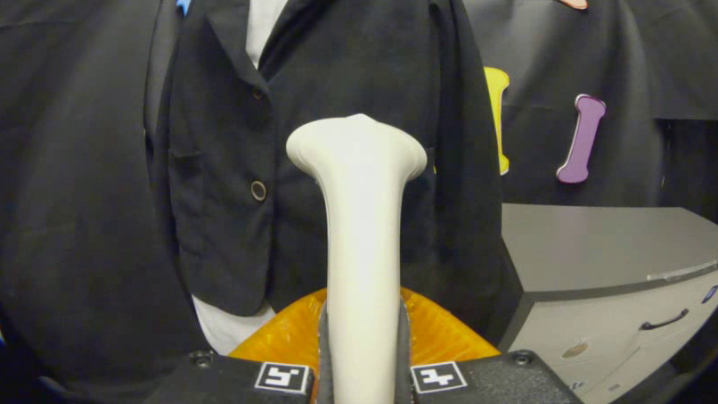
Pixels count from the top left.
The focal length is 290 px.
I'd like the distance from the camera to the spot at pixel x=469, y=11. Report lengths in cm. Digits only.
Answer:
55.4
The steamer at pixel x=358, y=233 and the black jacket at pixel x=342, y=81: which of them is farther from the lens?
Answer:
black jacket
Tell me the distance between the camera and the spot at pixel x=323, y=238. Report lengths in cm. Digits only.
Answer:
29.4
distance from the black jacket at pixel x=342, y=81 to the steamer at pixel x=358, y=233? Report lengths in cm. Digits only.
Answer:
21.2
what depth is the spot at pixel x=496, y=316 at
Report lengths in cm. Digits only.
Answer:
27.5
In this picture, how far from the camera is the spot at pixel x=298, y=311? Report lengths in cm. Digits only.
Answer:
11.3
